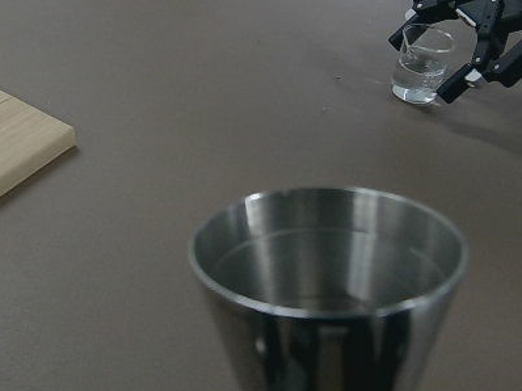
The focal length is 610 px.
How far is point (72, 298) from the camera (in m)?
0.360
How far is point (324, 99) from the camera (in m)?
0.566
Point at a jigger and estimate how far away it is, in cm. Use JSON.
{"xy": [329, 284], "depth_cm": 22.7}
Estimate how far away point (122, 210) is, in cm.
42.2
